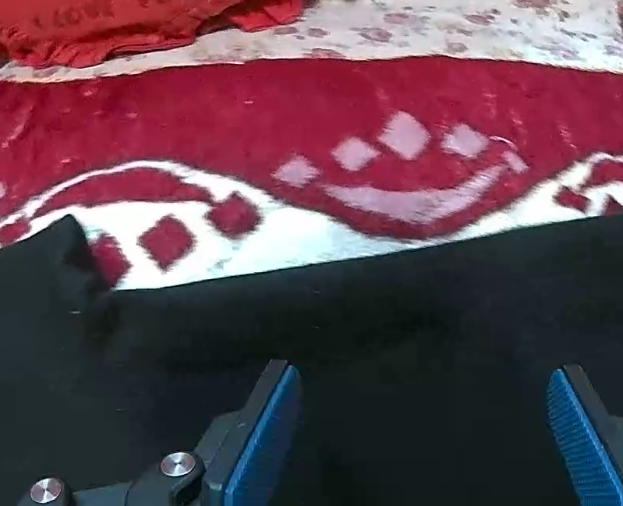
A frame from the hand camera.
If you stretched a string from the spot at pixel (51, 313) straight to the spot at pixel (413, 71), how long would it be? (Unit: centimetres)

About 22.5 centimetres

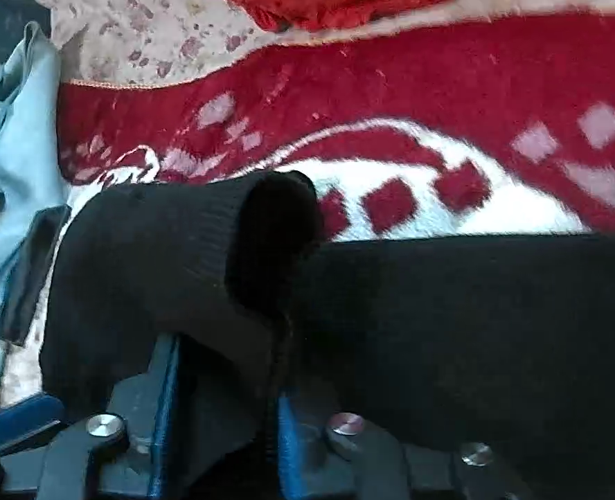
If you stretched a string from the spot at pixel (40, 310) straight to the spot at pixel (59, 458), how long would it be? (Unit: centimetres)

About 35.1 centimetres

